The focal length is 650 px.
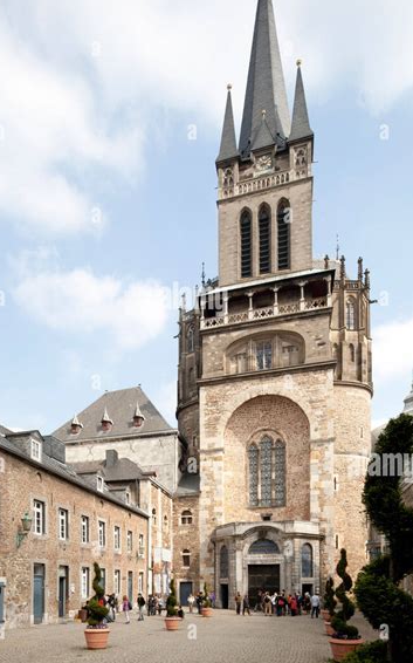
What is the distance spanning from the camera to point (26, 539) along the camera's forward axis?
2417 centimetres

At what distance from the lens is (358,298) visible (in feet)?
178

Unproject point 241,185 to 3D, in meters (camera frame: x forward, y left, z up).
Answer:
(55.34, -3.00, 12.47)

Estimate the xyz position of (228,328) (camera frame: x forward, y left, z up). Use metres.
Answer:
(49.48, -1.70, 0.23)

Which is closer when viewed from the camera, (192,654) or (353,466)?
(192,654)

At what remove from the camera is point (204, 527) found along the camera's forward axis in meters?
46.0

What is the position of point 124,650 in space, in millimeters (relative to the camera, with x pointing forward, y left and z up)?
(16787, 2130, -8287)

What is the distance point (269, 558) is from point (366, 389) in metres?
15.9

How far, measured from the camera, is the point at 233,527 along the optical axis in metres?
42.8

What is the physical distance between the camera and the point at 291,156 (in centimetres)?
5367

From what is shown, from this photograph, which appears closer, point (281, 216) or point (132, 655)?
point (132, 655)

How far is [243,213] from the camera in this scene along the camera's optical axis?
54948 mm

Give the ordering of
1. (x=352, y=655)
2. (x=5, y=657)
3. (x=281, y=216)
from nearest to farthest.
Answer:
(x=352, y=655)
(x=5, y=657)
(x=281, y=216)

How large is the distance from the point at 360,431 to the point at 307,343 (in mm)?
8240

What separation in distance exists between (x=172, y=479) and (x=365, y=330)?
774 inches

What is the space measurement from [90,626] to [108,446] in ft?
121

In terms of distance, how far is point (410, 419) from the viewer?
9.39 metres

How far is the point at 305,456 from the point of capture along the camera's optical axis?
1781 inches

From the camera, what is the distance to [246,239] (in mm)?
54554

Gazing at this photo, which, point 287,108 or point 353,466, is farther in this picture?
point 287,108

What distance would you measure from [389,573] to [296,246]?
1715 inches

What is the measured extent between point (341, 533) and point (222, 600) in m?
9.10

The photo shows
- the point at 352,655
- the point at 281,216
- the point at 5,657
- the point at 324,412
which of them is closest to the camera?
the point at 352,655
